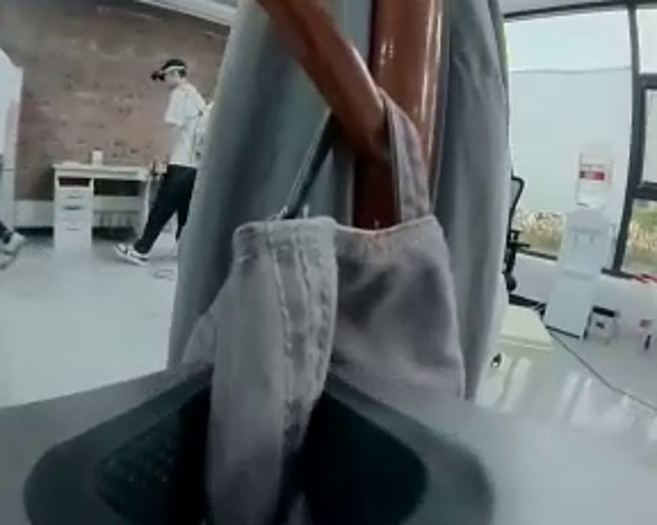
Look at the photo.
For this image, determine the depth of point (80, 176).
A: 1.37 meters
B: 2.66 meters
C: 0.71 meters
B
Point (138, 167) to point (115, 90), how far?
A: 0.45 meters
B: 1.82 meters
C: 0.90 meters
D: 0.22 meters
C
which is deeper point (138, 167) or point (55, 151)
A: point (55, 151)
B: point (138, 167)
B
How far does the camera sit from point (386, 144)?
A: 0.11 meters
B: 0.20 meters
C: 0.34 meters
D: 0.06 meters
A
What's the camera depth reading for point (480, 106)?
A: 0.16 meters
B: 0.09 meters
A
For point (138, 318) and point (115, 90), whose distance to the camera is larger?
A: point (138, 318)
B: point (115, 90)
B
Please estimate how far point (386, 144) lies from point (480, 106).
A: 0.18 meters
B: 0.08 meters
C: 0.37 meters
B
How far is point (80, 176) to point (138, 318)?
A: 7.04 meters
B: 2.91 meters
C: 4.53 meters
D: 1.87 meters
D
